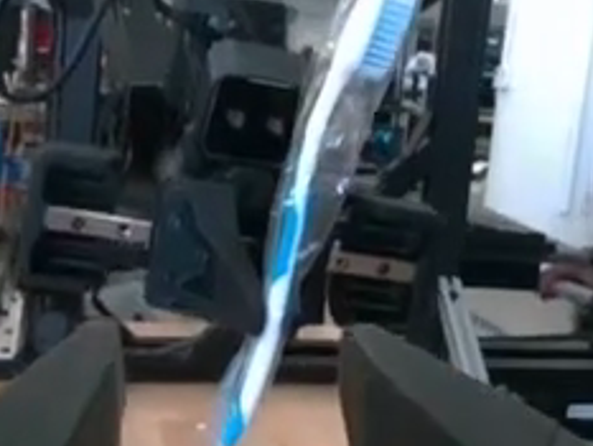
Question: I wonder if pixel [16, 368] is further away from the camera than pixel [581, 340]. (yes/no)
Answer: no

Question: Depth reading at pixel [329, 360]? Use cm. No need to be exact. Tell me briefly.
Answer: 65 cm from the camera.

Question: Of pixel [199, 263] and pixel [100, 398], which one is farther from the camera? Tell me briefly.
Answer: Looks like pixel [199, 263].

Question: Compare the depth of pixel [276, 421] and pixel [380, 439]. Which is farther? Answer in a sentence.
Answer: Pixel [276, 421] is further away.

